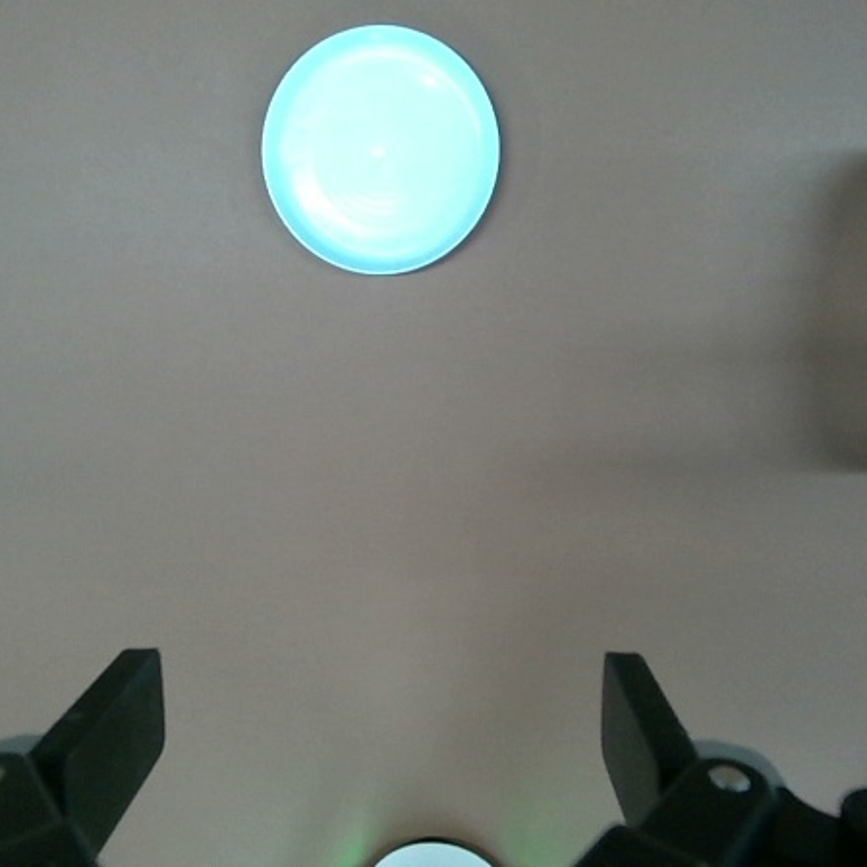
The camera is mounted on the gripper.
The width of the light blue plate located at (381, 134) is 0.185 metres.
